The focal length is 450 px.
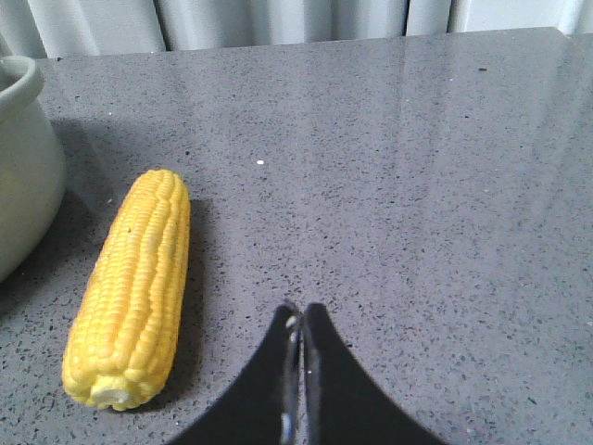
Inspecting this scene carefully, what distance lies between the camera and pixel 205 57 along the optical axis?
0.556 metres

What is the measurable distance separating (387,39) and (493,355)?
1.441 ft

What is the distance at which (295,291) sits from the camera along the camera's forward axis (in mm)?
275

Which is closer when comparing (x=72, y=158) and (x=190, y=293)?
(x=190, y=293)

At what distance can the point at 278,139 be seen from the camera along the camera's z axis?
0.407 meters

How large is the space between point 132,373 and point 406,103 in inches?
13.75

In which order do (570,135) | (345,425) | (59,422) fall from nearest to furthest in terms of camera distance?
1. (345,425)
2. (59,422)
3. (570,135)

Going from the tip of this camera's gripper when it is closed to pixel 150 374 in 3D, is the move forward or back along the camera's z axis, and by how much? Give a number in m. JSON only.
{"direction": "forward", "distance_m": 0.086}

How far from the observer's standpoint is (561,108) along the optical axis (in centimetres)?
42.0

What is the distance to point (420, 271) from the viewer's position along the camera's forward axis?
0.927ft

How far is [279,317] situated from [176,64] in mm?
502

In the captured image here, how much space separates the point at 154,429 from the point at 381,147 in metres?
0.271

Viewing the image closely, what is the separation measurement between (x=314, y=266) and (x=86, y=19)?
45.5 cm

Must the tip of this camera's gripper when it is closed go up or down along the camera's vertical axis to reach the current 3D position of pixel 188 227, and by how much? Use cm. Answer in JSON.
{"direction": "up", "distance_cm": 2.2}

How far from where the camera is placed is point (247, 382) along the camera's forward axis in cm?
7.9

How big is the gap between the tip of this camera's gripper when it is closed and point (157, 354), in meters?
0.117

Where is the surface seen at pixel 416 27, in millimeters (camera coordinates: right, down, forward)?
(147, -234, 578)

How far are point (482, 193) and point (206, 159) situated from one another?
223 mm

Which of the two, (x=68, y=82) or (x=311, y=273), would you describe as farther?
(x=68, y=82)

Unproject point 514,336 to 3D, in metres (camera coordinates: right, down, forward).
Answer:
(0.115, 0.066, 0.245)

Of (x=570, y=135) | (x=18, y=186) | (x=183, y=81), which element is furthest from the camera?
(x=183, y=81)

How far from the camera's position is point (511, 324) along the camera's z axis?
0.251 m

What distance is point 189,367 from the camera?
0.790 ft

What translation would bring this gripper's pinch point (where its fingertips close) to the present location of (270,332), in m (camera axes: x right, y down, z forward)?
(-0.007, -0.006, -0.020)

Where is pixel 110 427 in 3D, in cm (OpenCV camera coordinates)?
(-9.1, 10.3, 21.9)

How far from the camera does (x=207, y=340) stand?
0.253m

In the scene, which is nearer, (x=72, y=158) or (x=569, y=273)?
(x=569, y=273)
